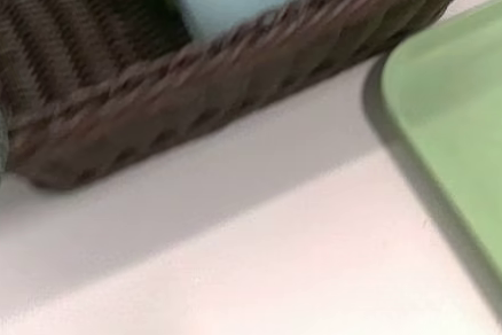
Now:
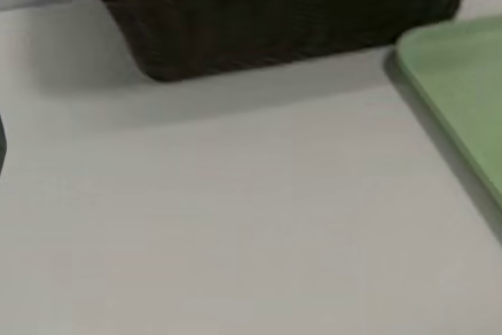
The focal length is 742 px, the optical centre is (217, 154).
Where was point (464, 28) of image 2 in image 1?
[468, 20]
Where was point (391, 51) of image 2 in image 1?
[371, 73]
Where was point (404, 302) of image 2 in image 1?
out of view
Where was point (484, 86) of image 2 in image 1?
out of view
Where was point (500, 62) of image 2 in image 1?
out of view
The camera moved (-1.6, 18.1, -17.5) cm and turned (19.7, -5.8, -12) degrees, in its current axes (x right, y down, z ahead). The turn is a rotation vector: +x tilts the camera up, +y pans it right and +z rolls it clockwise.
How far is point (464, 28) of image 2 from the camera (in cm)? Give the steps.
Same point in image 1: (468, 20)
Lens distortion: small
With the camera's turn undone = (468, 20) rotated by (-19.7, 5.8, 12) degrees = (554, 343)
Shift in y = 343 - 28 = 315 px
Pixels from centre = 343 - 154 = 189 px
Depth = (focal length * move down - pixels from centre * move ahead) / shift = (742 * 18.1 - 189 * (-17.5)) / 315 = (13430.2 - (-3307.5)) / 315 = 16737.7 / 315 = 53.1 cm
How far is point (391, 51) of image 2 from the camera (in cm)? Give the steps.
Same point in image 1: (371, 73)
Lens distortion: small
With the camera's turn undone = (371, 73) rotated by (-19.7, 5.8, 12) degrees = (444, 376)
Shift in y = 376 - 51 = 325 px
Pixels from centre = 376 - 154 = 222 px
Depth = (focal length * move down - pixels from centre * move ahead) / shift = (742 * 18.1 - 222 * (-17.5)) / 325 = (13430.2 - (-3885)) / 325 = 17315.2 / 325 = 53.3 cm
